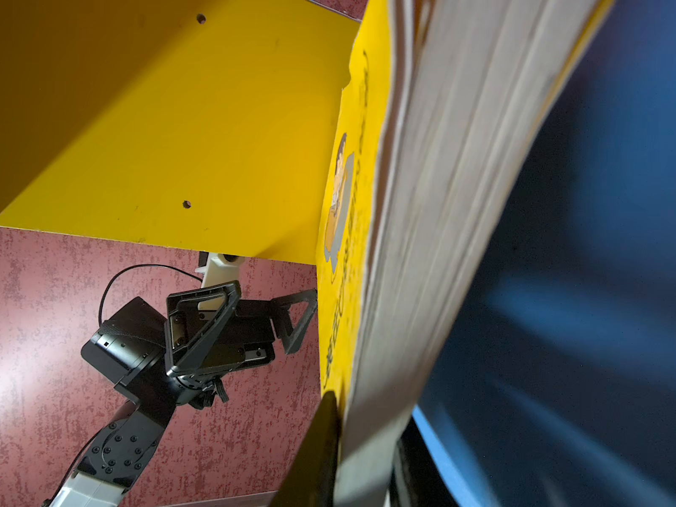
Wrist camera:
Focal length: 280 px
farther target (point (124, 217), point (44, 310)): Point (44, 310).
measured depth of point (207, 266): 0.34 m.
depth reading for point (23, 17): 0.19 m.
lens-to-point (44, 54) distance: 0.20 m.
